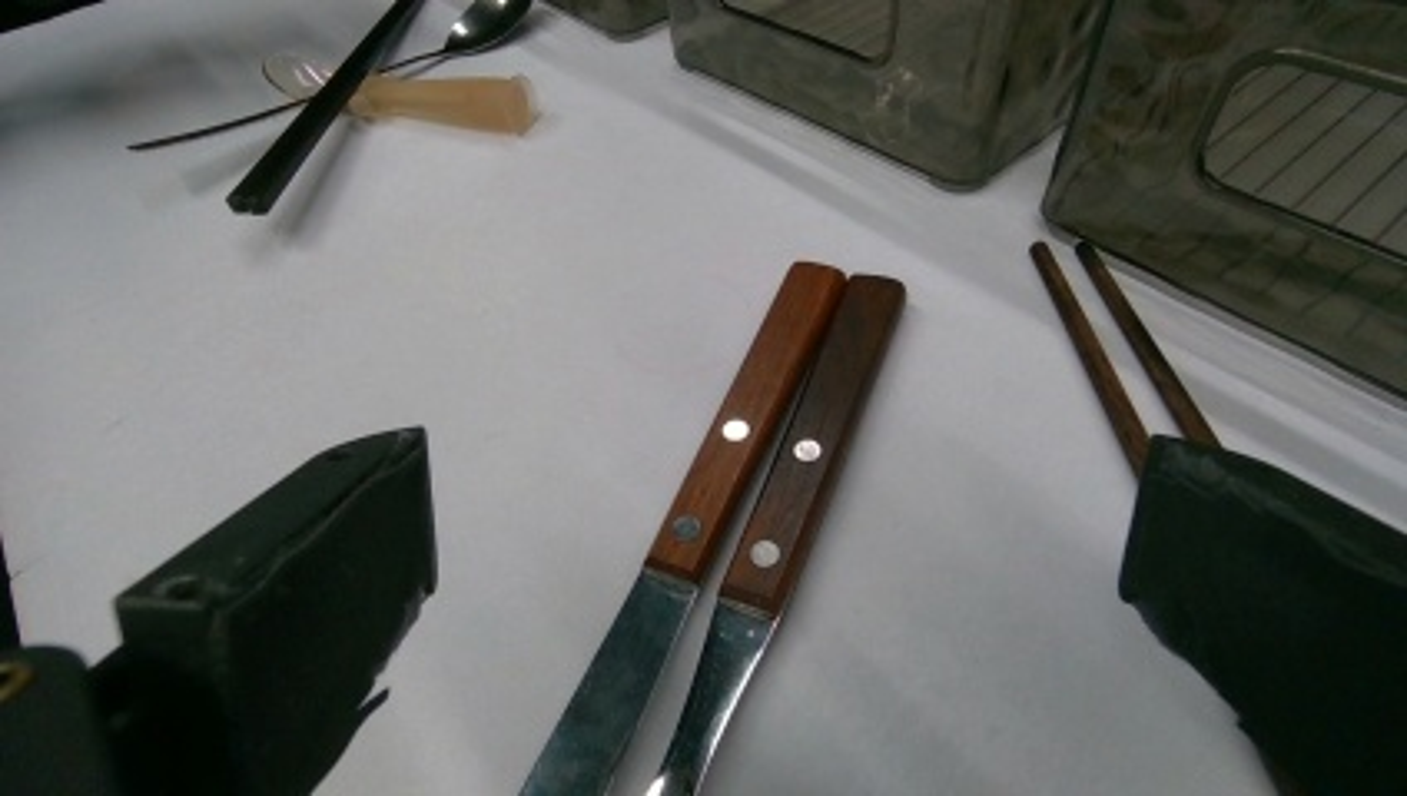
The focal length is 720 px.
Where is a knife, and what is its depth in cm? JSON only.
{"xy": [784, 522], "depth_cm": 14.8}
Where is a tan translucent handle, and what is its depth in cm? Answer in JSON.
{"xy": [482, 104], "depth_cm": 28.5}
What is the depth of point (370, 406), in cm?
19.6
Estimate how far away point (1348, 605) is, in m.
0.062
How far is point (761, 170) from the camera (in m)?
0.245
